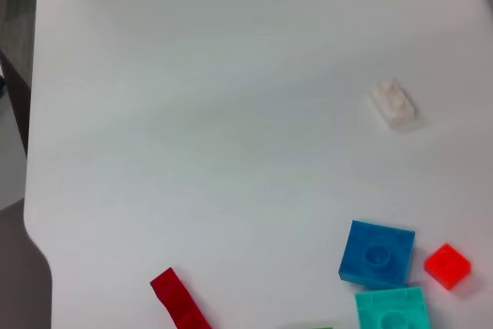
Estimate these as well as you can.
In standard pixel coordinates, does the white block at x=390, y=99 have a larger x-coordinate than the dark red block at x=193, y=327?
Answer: Yes.
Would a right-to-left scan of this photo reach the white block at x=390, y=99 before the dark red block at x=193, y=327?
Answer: Yes.
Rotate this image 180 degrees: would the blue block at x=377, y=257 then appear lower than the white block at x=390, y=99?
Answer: No.
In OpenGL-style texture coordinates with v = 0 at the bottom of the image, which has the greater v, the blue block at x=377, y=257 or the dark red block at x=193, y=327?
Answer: The blue block.
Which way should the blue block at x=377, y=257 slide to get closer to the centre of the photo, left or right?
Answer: Left.
